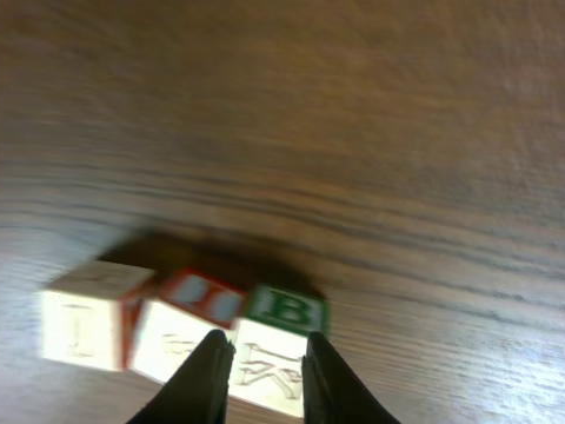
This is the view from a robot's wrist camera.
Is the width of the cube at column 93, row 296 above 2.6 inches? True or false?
false
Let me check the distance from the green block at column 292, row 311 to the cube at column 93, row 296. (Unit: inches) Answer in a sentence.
The direct distance between the green block at column 292, row 311 and the cube at column 93, row 296 works out to 2.7 inches.
